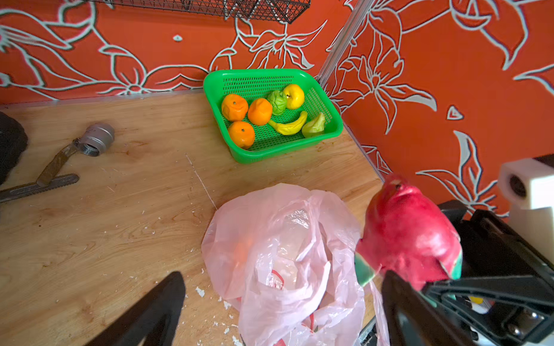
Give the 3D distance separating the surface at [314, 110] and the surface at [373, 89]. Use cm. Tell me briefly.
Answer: Looks like 24.5 centimeters.
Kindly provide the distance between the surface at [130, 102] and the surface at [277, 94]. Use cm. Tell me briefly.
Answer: Looks like 39.6 centimeters.
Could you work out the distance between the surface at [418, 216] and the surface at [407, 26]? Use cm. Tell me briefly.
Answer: Roughly 66.6 centimeters.
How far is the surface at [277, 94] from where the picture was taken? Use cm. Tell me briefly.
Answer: 61.4 centimeters from the camera.
